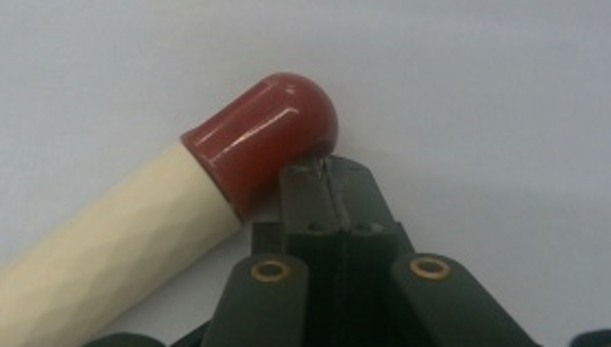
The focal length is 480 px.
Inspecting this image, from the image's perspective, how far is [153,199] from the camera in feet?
0.338

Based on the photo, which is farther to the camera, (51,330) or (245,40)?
(245,40)

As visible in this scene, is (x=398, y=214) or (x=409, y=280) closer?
(x=409, y=280)

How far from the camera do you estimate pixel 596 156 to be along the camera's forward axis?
0.121 metres

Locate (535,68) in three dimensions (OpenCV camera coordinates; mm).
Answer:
(62, -28, 131)

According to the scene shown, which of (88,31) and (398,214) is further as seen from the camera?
(88,31)

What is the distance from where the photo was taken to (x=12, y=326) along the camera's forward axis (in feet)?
0.309

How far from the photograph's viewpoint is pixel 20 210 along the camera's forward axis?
0.382 feet

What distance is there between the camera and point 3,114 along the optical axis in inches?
5.03

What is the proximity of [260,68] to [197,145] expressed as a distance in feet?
0.117

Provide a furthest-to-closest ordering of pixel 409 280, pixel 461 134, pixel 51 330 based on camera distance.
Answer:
pixel 461 134
pixel 51 330
pixel 409 280

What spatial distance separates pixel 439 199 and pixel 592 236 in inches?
1.42

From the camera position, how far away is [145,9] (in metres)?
0.141

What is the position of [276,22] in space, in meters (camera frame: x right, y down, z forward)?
(-0.009, -0.043, 0.139)

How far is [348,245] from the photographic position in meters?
0.076

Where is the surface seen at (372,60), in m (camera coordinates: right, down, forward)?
(0.018, -0.031, 0.133)

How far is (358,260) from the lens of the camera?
76 mm

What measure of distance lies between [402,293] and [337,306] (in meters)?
0.013

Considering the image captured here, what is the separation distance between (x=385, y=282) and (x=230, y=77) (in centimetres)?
7.8

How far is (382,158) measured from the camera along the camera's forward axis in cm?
12.1

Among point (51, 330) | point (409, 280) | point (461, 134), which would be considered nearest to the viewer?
point (409, 280)

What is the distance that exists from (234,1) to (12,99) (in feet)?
0.226

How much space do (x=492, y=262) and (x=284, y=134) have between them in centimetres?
5.7
